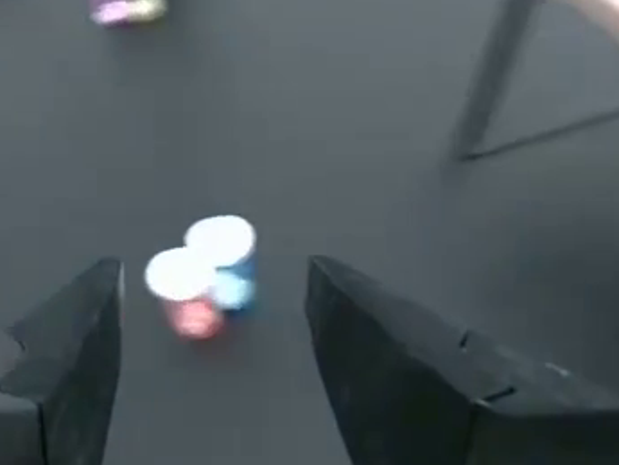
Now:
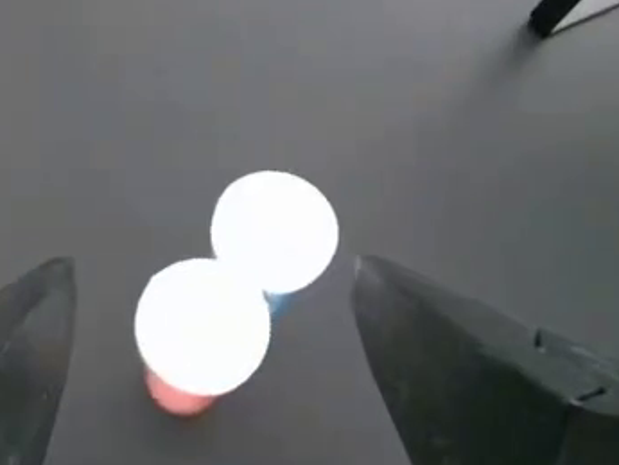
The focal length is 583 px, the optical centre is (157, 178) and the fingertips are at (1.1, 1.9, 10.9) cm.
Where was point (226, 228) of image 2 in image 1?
[193, 236]
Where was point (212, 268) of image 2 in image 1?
[188, 253]
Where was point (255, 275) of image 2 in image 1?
[209, 257]
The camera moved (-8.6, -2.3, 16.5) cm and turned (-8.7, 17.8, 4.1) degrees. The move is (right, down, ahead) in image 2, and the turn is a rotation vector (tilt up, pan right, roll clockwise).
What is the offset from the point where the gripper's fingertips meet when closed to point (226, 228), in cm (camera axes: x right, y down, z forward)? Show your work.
In image 1: (193, 236)
Lens distortion: small
Without the rotation = (193, 236) rotated by (8.7, -17.8, -4.1) degrees = (10, 151)
Shift in x = 10 - 226 = -216 px
Pixels from centre = 10 - 157 = -147 px
Depth = (focal length * move right - pixels from centre * move ahead) / shift = (583 * (-8.6) - (-147) * 16.5) / (-216) = (-5013.8 - (-2425.5)) / (-216) = -2588.3 / (-216) = 12.0 cm
Right of the camera = (x - centre x) * depth / focal length = (226 - 157) * 12.0 / 583 = 1.4 cm
Down from the camera = (y - centre y) * depth / focal length = (228 - 178) * 12.0 / 583 = 1.0 cm
Offset = (right, down, depth) - fingertips = (1.4, 1.0, 12.0) - (1.1, 1.9, 10.9) = (0.3, -0.9, 1.1) cm
Would the fingertips close on that exact spot? maybe
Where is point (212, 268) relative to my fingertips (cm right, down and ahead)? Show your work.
In image 1: (188, 253)
Lens distortion: small
Without the rotation = (188, 253) rotated by (8.7, -17.8, -4.1) degrees = (6, 169)
Shift in x = 6 - 212 = -206 px
Pixels from centre = 6 - 157 = -151 px
Depth = (focal length * move right - pixels from centre * move ahead) / shift = (583 * (-8.6) - (-151) * 16.5) / (-206) = (-5013.8 - (-2491.5)) / (-206) = -2522.3 / (-206) = 12.2 cm
Right of the camera = (x - centre x) * depth / focal length = (212 - 157) * 12.2 / 583 = 1.2 cm
Down from the camera = (y - centre y) * depth / focal length = (268 - 178) * 12.2 / 583 = 1.9 cm
Offset = (right, down, depth) - fingertips = (1.2, 1.9, 12.2) - (1.1, 1.9, 10.9) = (0.1, 0.0, 1.3) cm
Would the fingertips close on that exact spot? maybe
